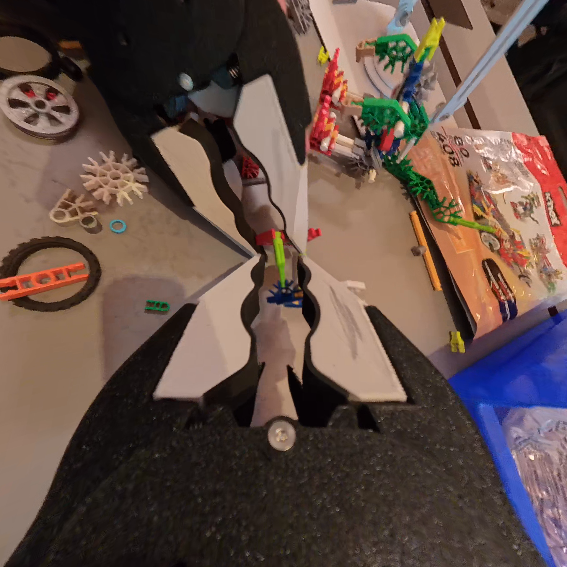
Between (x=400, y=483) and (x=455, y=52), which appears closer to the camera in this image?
(x=400, y=483)

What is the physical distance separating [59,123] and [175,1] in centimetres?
13.2

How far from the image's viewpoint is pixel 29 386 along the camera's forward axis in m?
0.13

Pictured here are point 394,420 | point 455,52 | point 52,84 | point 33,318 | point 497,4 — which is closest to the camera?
point 394,420

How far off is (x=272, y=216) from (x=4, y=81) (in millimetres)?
192

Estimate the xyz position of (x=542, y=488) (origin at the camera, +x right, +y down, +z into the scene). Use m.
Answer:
(0.200, 0.158, 0.184)

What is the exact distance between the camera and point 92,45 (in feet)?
0.33

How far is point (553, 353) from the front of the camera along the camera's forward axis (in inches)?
7.74

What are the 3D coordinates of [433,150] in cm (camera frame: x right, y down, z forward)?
(16.8, -15.0, 26.7)

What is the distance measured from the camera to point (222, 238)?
18.2 centimetres

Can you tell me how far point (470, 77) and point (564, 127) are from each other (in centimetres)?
119.1

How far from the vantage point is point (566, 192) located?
1.255ft

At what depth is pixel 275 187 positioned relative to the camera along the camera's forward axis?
134 mm

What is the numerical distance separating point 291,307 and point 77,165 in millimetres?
175

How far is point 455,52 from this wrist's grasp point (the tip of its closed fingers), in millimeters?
473

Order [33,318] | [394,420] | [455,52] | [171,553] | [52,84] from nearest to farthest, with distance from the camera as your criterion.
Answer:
[171,553] < [394,420] < [33,318] < [52,84] < [455,52]

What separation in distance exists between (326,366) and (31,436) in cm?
16.4

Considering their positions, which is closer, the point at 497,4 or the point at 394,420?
the point at 394,420

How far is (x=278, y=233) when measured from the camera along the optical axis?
0.512 ft

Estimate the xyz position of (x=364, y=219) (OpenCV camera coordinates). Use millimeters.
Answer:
(79, -63, 233)

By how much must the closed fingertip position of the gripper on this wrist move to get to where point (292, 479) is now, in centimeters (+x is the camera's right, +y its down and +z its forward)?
(0.1, 5.2, -10.7)

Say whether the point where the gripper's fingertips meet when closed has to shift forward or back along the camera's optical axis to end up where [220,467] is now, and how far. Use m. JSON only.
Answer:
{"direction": "back", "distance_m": 0.106}

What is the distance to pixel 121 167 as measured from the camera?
163 millimetres

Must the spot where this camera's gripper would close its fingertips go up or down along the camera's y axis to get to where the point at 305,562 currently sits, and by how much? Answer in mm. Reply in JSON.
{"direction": "down", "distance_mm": 58}

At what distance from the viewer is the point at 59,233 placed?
0.15 m

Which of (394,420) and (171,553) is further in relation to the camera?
(394,420)

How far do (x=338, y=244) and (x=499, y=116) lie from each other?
0.39 meters
